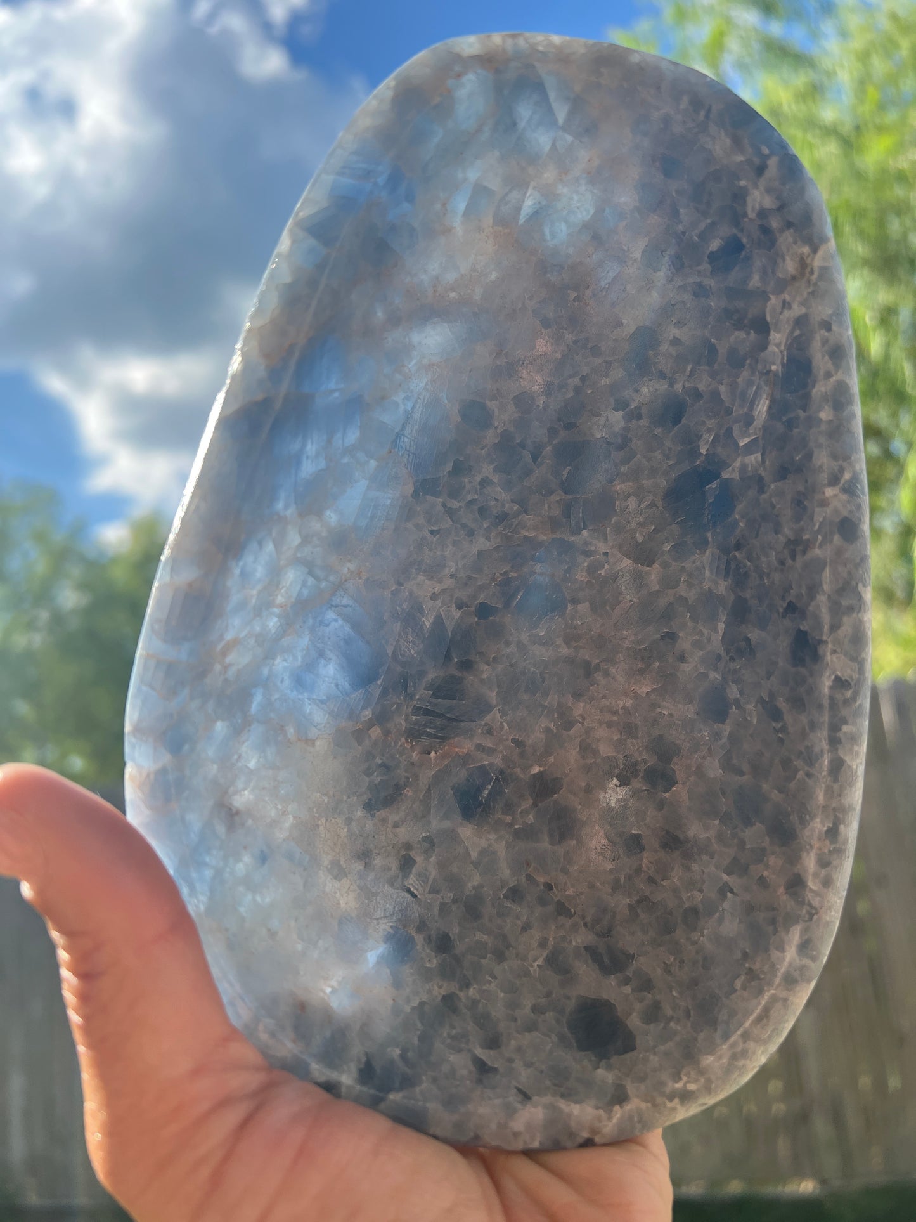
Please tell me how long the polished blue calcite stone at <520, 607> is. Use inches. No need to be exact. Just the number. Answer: 7
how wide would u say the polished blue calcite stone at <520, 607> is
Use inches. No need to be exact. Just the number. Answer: 5
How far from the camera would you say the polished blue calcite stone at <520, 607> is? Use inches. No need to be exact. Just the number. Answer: 9
